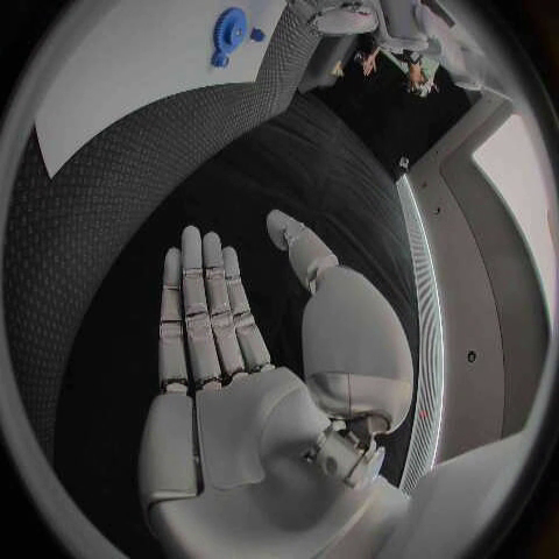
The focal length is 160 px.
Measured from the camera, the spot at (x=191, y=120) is one hundred eighty-five millimetres away.
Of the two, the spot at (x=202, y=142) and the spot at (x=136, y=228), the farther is the spot at (x=202, y=142).
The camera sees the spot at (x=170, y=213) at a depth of two hundred forty-nine millimetres.
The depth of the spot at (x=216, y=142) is two hundred ninety-two millimetres.
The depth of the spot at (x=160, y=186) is two hundred seven millimetres.
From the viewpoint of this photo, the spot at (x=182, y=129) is one hundred eighty-one millimetres away.
